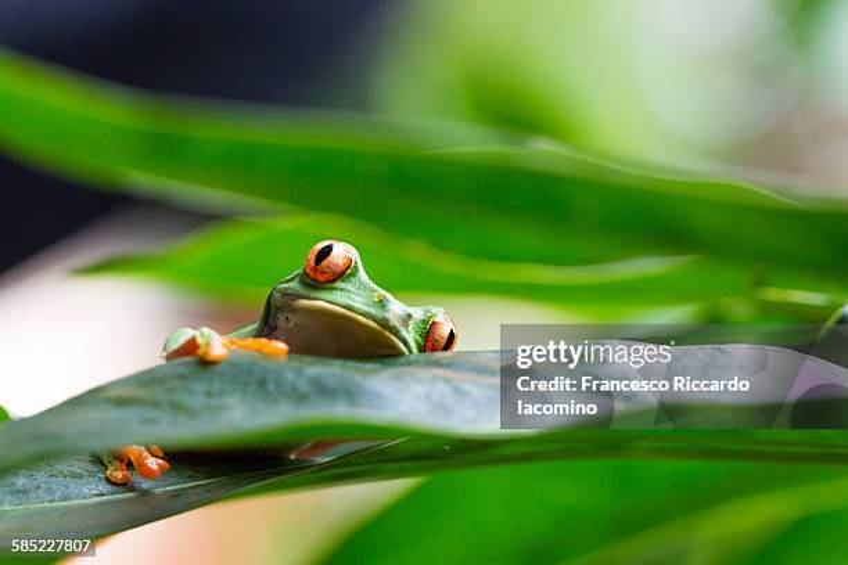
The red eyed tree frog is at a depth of 171 millimetres.
